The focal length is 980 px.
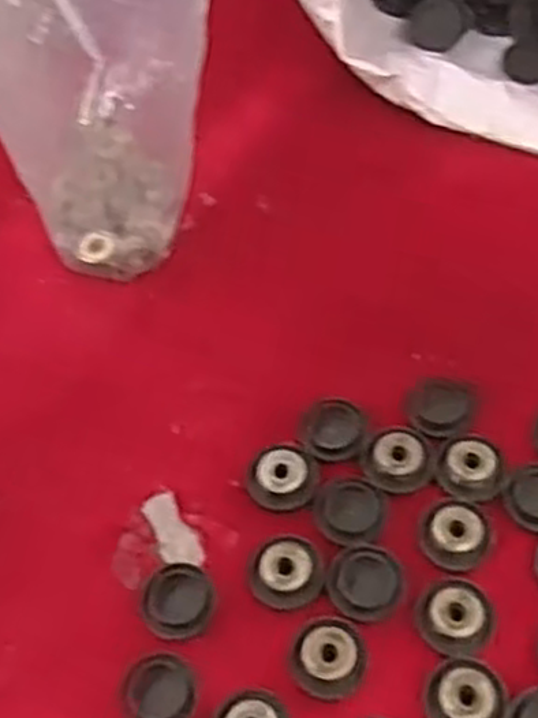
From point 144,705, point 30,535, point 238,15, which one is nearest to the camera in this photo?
point 144,705

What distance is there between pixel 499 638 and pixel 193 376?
0.641 feet

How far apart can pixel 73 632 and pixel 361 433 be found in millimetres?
159

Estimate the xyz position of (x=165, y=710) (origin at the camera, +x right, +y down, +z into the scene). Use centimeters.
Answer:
(-4.3, 14.4, 41.3)

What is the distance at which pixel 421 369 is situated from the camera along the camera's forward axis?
0.504 m

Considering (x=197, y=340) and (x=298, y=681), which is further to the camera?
(x=197, y=340)

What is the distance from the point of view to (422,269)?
0.543 m

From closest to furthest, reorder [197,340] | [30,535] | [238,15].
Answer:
[30,535] < [197,340] < [238,15]

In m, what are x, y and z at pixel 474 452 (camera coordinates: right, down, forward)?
(0.096, 0.043, 0.461)

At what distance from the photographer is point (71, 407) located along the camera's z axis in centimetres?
49.6

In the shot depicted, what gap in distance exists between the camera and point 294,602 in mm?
437

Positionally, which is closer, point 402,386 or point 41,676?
point 41,676

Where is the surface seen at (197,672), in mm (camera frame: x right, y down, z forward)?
(-30, 131, 420)

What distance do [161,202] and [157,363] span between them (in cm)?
9.2

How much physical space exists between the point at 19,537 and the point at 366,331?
8.01 inches

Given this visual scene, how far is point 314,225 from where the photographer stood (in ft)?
1.842

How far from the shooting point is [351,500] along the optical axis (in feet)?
1.506

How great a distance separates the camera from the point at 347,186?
0.573 metres

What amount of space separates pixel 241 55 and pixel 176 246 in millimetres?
136

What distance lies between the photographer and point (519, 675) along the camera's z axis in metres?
0.418

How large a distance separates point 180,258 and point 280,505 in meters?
0.162

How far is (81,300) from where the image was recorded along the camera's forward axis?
53.1 centimetres

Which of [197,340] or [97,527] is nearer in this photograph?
[97,527]
